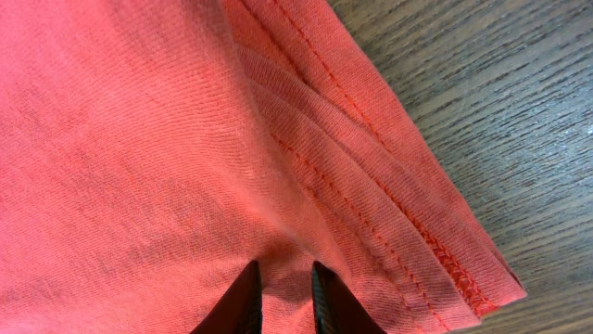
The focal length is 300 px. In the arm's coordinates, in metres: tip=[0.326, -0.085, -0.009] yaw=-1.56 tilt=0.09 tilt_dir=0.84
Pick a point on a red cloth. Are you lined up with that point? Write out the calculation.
Red cloth: pixel (213, 145)
Where the gripper would land: (293, 276)
Error right in the image ≈ -0.022 m
Error up in the image ≈ 0.042 m
Image right, in the arm's axes = (cos(yaw), sin(yaw)) = (cos(-1.56), sin(-1.56)) = (0.011, -1.000)
Image up, in the arm's axes = (-sin(yaw), cos(yaw)) = (1.000, 0.011)
Move = error right × image right + error up × image up = -0.022 × (0.011, -1.000) + 0.042 × (1.000, 0.011) = (0.042, 0.022) m
Target = tip + move = (0.326, -0.085) + (0.042, 0.022) = (0.368, -0.063) m
Length of the move = √(0.042² + 0.022²) = 0.047 m
Lined up (within 0.02 m)? 0.047 ≥ 0.02, so no
